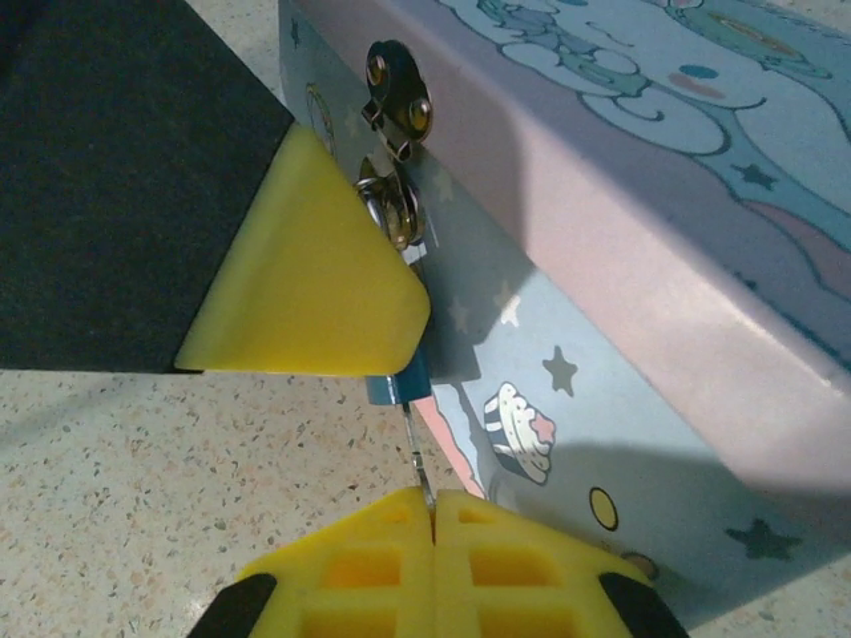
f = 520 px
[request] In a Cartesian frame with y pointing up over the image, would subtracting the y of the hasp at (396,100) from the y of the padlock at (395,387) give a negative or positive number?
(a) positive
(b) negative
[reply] (b) negative
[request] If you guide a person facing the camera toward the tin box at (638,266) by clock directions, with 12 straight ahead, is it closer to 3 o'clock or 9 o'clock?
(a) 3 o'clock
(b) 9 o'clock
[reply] (b) 9 o'clock
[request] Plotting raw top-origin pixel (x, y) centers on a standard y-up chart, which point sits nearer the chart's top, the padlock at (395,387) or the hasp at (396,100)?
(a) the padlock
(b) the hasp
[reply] (a) the padlock
